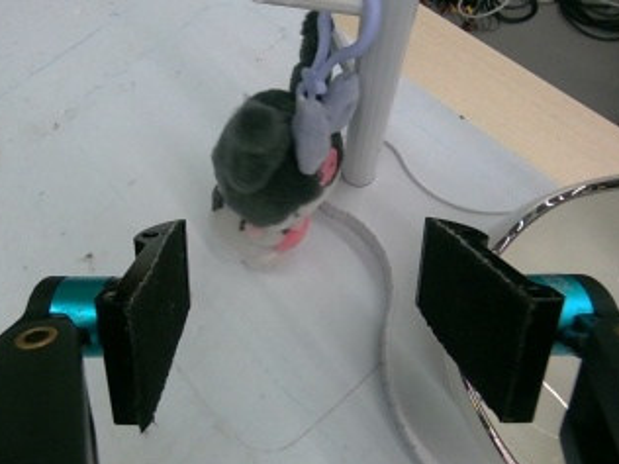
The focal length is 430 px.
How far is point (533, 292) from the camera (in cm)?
7.2
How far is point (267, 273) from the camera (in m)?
0.253
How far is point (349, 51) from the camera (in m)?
0.171
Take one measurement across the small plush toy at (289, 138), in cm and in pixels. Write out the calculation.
Physical span ≈ 10.2 cm
Edge pixels: (228, 243), (332, 66)
Span in the image = sqrt((332 - 228)^2 + (243 - 66)^2) = 205 px
